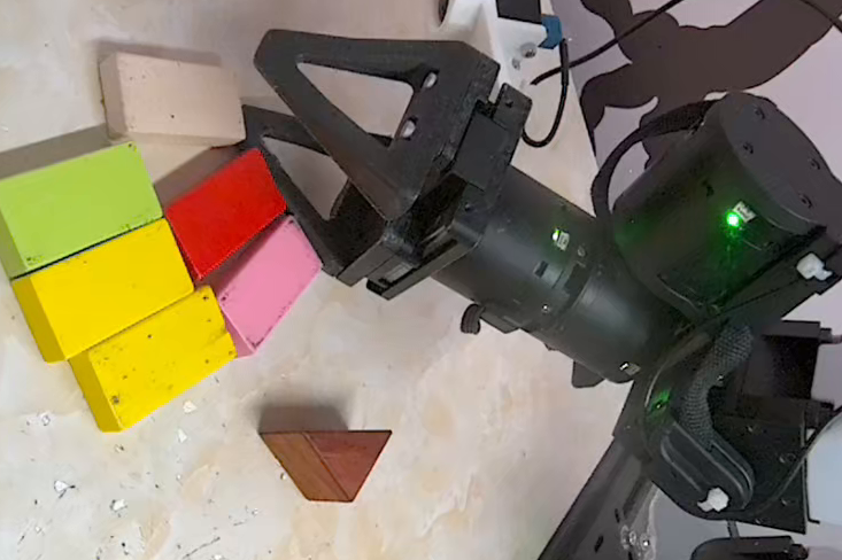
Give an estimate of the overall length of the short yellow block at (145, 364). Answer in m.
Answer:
I'd say 0.061m.
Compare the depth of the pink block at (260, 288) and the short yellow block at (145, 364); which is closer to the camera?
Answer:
The short yellow block.
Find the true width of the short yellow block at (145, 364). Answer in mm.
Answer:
30mm wide.
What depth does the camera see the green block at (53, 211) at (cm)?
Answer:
26.5cm or so.
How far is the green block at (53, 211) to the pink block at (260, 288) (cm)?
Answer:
Best guess: 9.4cm.
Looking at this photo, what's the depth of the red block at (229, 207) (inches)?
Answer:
Its depth is about 12.8in.
